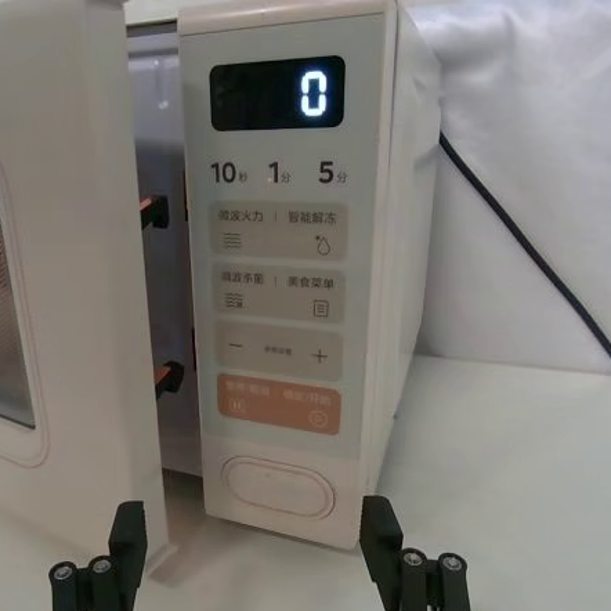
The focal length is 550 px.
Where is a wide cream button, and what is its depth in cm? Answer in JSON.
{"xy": [278, 487], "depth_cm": 26.5}
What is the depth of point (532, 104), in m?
0.411
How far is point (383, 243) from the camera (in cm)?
21.0
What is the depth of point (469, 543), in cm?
28.6
